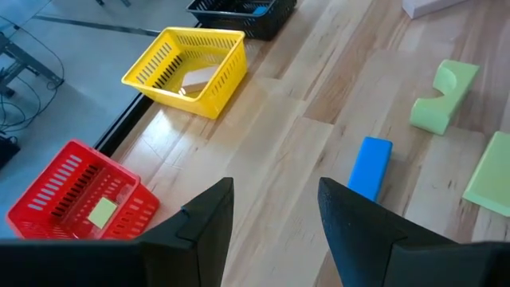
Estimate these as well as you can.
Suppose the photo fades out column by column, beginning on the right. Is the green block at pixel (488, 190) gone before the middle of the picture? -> yes
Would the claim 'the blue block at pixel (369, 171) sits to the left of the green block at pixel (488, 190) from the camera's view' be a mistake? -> no
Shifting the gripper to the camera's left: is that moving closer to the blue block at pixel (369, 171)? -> no
